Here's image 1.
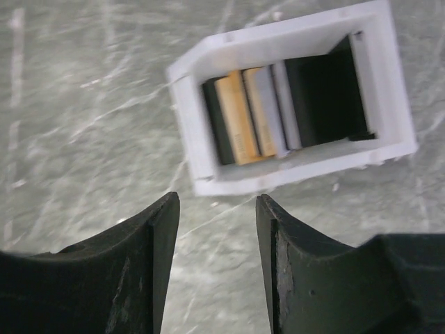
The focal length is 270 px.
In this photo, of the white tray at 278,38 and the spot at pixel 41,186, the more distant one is the spot at pixel 41,186.
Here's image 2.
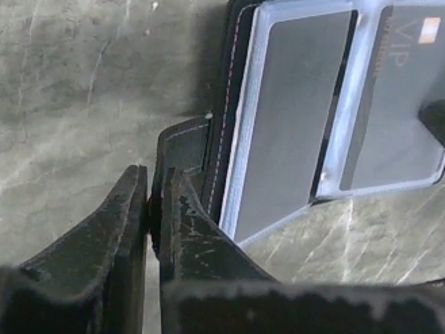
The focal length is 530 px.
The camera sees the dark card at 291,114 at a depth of 198 mm.
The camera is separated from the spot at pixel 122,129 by 190 mm.
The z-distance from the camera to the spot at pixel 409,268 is 326 mm.
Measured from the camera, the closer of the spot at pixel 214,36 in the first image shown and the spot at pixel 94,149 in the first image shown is the spot at pixel 214,36 in the first image shown.
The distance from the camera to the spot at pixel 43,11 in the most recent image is 156 mm.
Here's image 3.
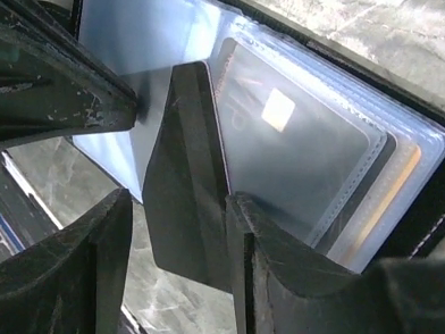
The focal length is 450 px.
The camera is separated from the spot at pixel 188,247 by 186 mm.
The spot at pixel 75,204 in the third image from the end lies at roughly 282 mm from the camera.
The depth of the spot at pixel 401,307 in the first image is 31 mm.
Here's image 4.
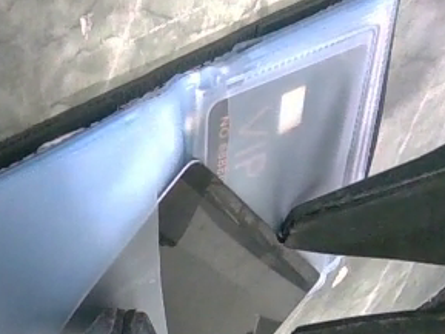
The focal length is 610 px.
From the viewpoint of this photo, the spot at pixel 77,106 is 121 mm away.
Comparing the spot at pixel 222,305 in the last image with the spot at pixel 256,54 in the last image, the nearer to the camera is the spot at pixel 256,54 in the last image.
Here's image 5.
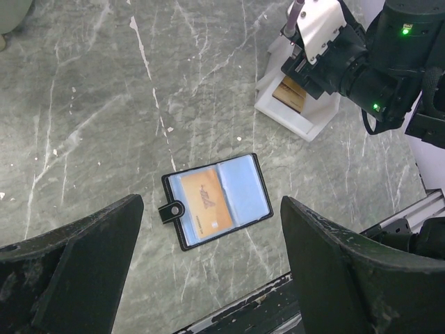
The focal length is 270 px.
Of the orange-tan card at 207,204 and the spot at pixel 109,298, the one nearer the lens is the spot at pixel 109,298.
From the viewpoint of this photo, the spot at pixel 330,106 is 453 mm away.
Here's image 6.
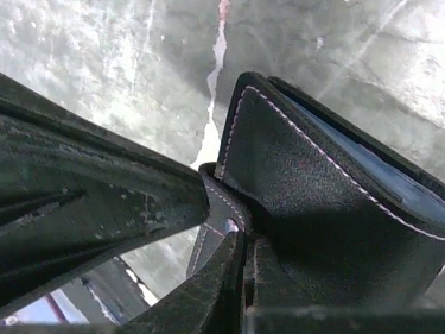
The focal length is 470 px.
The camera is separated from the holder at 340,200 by 117 mm.
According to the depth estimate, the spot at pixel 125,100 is 225 mm from the camera.
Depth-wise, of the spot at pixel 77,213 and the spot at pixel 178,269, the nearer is the spot at pixel 77,213.
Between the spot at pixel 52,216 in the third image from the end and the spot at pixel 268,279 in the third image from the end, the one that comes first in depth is the spot at pixel 52,216 in the third image from the end.
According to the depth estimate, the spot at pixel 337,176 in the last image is 116 mm from the camera.
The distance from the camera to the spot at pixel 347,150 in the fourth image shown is 187 mm.
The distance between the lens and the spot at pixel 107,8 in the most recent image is 209 mm.
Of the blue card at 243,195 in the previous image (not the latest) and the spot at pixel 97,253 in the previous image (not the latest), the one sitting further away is the blue card at 243,195 in the previous image (not the latest).
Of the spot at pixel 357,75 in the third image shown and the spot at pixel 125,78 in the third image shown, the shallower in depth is the spot at pixel 357,75 in the third image shown.
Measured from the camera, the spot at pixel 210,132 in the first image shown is 277 mm away.
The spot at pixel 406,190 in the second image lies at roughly 267 mm from the camera.
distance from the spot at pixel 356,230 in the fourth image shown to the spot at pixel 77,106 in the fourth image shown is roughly 89 mm
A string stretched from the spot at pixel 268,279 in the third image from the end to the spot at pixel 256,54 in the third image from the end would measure 75 mm.
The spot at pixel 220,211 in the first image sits 286 mm from the camera.
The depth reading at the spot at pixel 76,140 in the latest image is 121 mm.
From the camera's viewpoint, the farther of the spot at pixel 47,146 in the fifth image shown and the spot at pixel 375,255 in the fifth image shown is the spot at pixel 47,146 in the fifth image shown.
